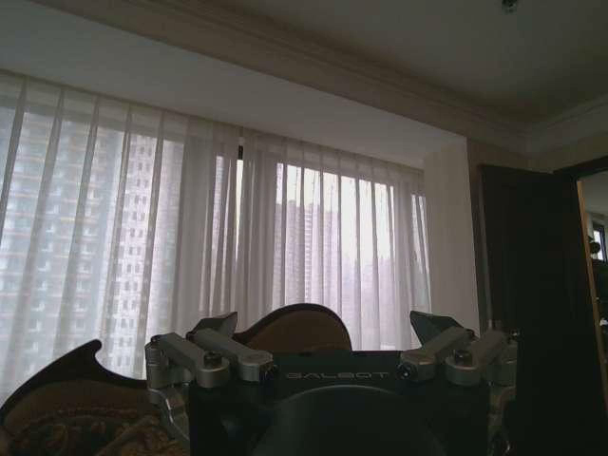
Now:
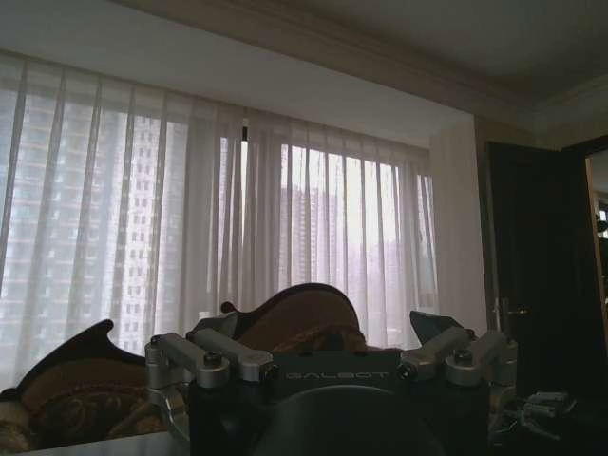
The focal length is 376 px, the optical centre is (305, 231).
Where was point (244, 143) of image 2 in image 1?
[240, 162]
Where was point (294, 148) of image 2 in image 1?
[289, 167]
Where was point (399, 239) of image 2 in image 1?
[393, 257]
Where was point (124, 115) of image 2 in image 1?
[121, 132]
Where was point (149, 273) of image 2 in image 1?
[144, 287]
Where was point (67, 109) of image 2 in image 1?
[66, 125]
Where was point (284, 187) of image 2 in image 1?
[279, 205]
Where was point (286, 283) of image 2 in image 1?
[279, 303]
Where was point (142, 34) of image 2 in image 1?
[139, 57]
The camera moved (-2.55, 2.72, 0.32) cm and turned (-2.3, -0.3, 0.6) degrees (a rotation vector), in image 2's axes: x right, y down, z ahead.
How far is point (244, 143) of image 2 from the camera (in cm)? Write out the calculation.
Match in image 1: (240, 162)
Lens distortion: small
Corrected for the turn = (240, 162) rotated by (2.3, 0.3, -0.6) degrees = (241, 147)
Disparity in y = 147 - 143 = 4 px, too small to triangulate
Depth by eye ~ 270.9 cm
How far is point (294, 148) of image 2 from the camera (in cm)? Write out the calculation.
Match in image 1: (289, 167)
Lens distortion: small
Corrected for the turn = (289, 167) rotated by (2.3, 0.3, -0.6) degrees = (290, 152)
Disparity in x = 290 - 294 = -4 px, too small to triangulate
Depth by eye ~ 287.7 cm
